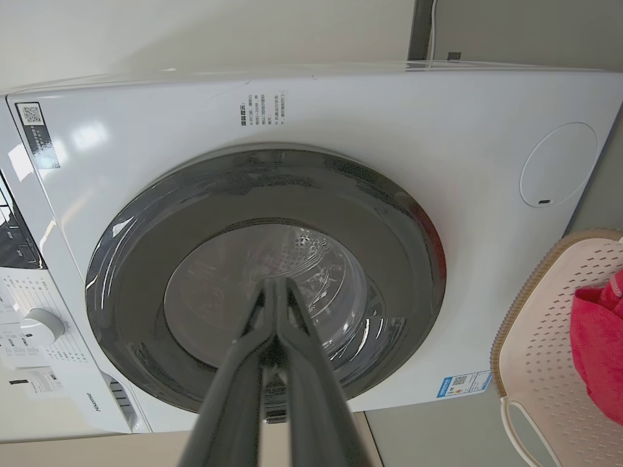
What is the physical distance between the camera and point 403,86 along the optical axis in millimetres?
405

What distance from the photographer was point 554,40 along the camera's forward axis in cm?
56.5

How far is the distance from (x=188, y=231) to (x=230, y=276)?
0.133 metres

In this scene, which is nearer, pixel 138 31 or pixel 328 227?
pixel 328 227

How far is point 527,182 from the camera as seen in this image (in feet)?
1.642

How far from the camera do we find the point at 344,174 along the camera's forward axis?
390 millimetres

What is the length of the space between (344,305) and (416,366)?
0.248 meters

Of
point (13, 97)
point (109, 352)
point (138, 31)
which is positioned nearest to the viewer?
point (13, 97)

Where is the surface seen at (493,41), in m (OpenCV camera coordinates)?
(0.367, -0.390, 0.707)

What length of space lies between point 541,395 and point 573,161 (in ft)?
1.141

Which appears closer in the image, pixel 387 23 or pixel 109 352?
pixel 109 352

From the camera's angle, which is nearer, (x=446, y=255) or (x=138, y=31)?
(x=446, y=255)

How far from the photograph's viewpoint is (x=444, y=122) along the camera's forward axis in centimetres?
43.5

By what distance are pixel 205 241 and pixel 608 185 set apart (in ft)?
1.895

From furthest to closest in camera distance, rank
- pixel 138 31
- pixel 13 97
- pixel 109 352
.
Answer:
pixel 138 31 → pixel 109 352 → pixel 13 97

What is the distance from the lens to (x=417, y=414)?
3.685 feet

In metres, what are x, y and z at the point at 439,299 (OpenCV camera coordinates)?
(0.199, 0.105, 0.518)

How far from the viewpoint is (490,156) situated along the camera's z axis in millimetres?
470

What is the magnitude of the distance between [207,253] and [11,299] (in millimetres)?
323

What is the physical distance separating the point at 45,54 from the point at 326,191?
2.856 feet

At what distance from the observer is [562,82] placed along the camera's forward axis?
1.471 ft

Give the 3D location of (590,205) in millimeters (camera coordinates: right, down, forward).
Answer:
(424, -42, 527)

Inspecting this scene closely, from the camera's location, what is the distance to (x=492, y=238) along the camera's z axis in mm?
532
